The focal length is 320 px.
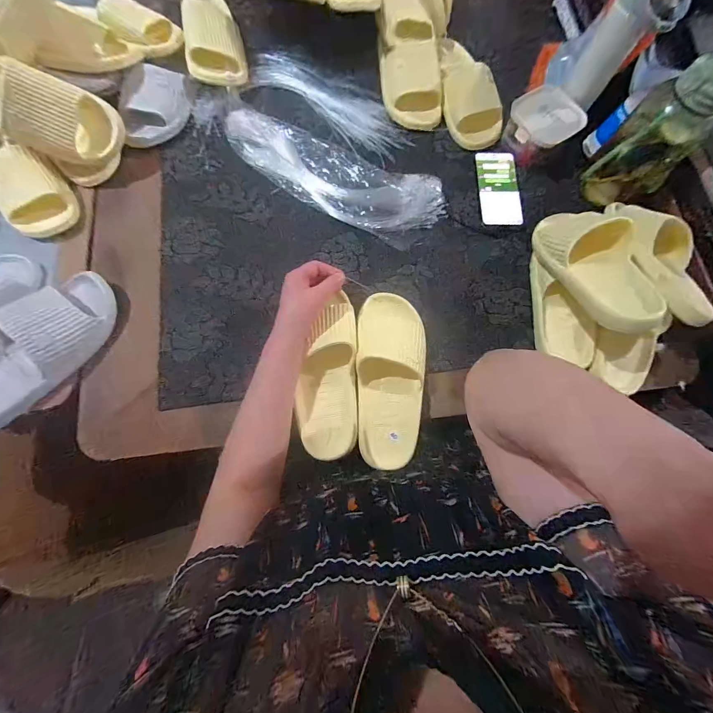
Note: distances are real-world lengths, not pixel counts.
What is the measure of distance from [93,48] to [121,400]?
1.837 feet

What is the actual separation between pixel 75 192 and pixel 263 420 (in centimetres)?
54.1

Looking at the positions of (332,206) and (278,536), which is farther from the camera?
(332,206)

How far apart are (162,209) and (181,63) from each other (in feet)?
0.967

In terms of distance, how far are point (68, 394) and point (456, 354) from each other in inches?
23.43

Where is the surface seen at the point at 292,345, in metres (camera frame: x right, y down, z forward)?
(-0.088, -0.016, 0.438)

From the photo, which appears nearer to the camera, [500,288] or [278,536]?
[278,536]

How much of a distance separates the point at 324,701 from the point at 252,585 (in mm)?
89

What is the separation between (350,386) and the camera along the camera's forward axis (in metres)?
0.469

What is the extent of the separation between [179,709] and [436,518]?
0.199 m

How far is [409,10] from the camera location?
0.604 m

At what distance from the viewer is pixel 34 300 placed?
453 millimetres

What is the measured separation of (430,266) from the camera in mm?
550

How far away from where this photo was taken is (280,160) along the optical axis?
1.890ft

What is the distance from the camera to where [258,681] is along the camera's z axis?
18.6cm

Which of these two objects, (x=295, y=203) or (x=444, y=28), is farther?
(x=444, y=28)

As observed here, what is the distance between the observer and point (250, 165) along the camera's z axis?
580mm

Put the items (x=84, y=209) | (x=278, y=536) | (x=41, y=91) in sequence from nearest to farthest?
(x=278, y=536), (x=41, y=91), (x=84, y=209)

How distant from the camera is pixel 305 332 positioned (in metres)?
0.451

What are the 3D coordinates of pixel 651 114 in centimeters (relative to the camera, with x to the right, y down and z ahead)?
(44.3, -36.4, 48.2)

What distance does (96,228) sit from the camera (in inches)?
21.80

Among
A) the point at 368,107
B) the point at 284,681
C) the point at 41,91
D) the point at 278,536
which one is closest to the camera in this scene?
the point at 284,681

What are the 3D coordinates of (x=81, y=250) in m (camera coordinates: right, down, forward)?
(-0.461, -0.178, 0.538)
